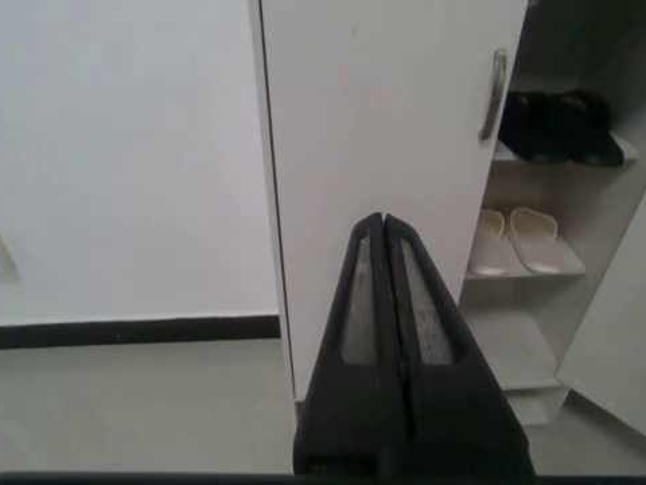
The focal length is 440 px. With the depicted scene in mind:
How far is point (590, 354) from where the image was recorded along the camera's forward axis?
62.8cm

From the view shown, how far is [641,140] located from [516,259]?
22.4 cm

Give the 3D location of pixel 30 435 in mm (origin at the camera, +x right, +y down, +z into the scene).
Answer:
(-511, 338, 784)

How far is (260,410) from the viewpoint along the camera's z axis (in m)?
0.798

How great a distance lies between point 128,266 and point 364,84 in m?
0.600

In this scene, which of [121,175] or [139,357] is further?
[139,357]

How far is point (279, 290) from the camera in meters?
0.508

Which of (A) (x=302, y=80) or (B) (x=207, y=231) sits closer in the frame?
(A) (x=302, y=80)

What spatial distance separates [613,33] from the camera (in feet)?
1.832

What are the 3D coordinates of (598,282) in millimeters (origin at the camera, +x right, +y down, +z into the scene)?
(391, 56, 599)

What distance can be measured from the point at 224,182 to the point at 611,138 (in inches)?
21.64

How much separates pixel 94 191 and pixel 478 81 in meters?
0.608

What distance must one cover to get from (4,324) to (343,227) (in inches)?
30.51

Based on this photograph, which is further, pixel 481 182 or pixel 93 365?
pixel 93 365

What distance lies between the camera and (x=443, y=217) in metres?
0.471

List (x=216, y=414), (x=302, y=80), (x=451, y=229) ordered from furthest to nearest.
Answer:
(x=216, y=414) → (x=451, y=229) → (x=302, y=80)

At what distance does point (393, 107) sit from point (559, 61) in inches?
15.74

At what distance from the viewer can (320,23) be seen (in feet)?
1.168

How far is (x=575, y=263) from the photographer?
0.635 meters

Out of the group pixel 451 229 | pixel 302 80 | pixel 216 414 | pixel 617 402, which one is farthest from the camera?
pixel 216 414

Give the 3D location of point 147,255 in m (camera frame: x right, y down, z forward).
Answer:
(-0.310, 0.023, 0.795)

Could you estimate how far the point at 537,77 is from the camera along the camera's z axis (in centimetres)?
64.5

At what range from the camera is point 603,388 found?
63.4 centimetres
